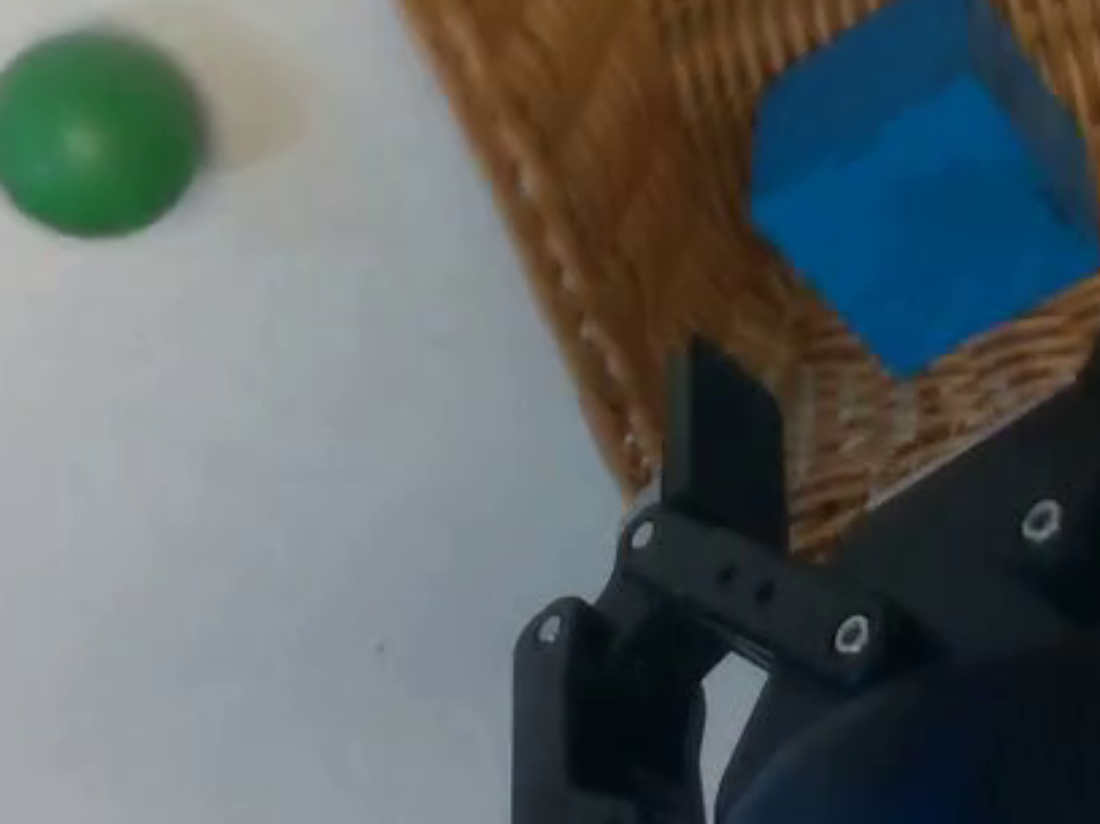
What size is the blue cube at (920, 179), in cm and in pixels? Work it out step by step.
Real size: about 6.7 cm
Edges: (831, 45), (1012, 317)
Apparent size = sqrt((1012 - 831)^2 + (317 - 45)^2) = 327 px
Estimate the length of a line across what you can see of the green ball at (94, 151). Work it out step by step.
Real size: about 4.2 cm
Edges: (94, 33), (94, 236)
Apparent size = 236 - 33 = 203 px
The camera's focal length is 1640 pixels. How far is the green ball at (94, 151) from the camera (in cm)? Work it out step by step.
Depth = focal length * real size / apparent size = 1640 * 4.2 / 203 = 33.9 cm
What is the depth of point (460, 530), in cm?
45.5
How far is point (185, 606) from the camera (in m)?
0.479
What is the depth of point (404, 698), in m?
0.500
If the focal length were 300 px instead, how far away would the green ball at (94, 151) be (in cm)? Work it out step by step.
Depth = focal length * real size / apparent size = 300 * 4.2 / 203 = 6.2 cm
